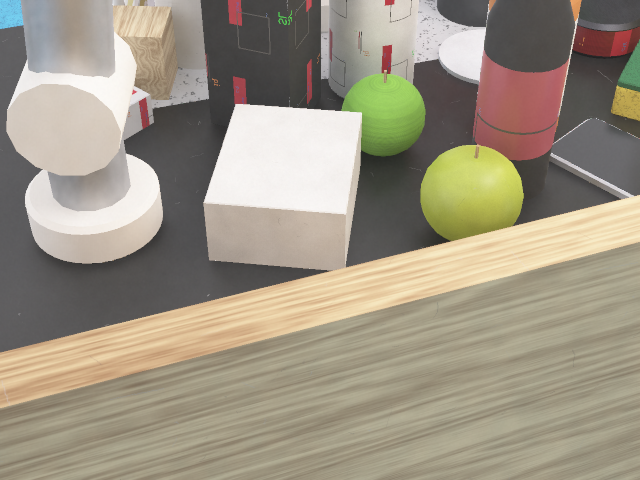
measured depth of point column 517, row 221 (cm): 74.9
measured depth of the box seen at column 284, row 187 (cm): 69.2
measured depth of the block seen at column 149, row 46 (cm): 83.2
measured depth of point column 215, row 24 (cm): 77.4
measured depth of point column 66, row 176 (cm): 68.4
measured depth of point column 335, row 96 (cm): 87.2
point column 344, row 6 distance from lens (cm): 80.4
